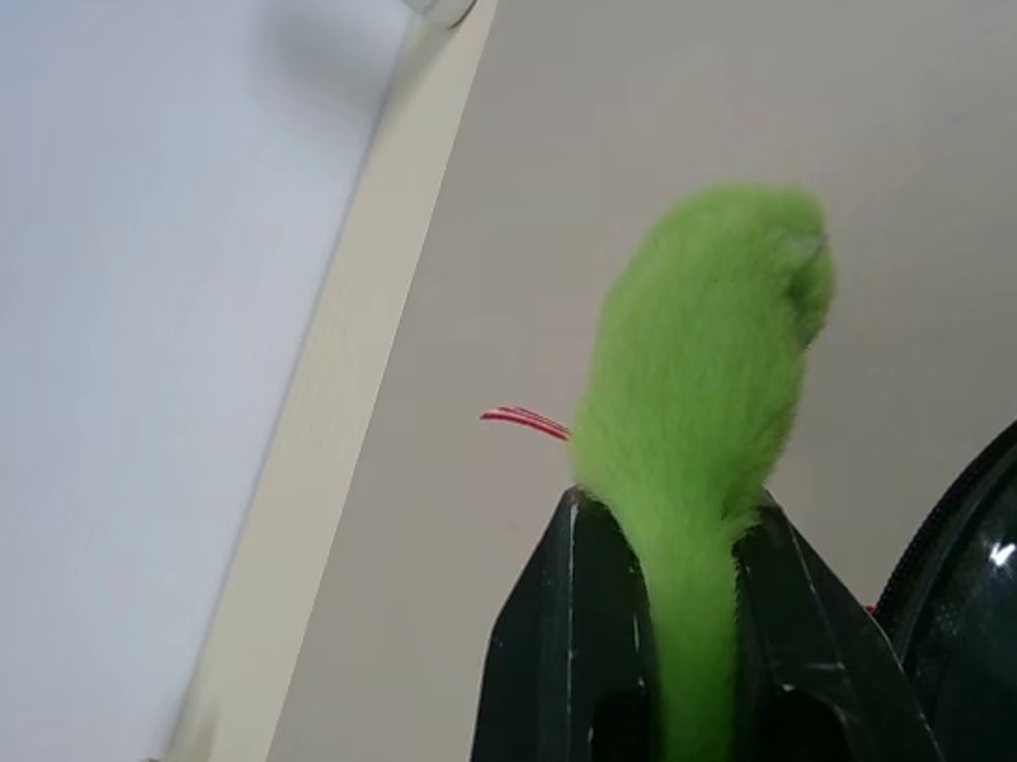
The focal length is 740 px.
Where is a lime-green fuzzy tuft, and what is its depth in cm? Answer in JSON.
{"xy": [714, 339], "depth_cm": 7.4}
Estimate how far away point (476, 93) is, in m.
0.486
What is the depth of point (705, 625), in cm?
6.6
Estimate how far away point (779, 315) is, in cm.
7.6
